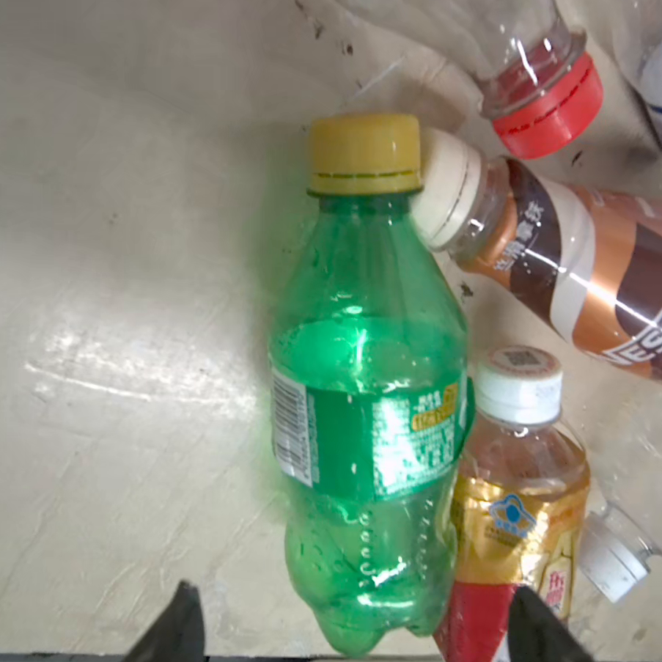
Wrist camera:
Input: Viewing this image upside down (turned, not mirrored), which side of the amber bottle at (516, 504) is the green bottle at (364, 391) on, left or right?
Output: Right
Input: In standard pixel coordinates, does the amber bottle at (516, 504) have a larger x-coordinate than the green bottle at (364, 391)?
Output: Yes
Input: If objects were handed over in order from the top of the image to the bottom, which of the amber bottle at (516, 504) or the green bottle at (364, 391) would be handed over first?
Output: The green bottle
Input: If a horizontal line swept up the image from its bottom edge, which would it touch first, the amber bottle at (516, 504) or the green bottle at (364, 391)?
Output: The amber bottle
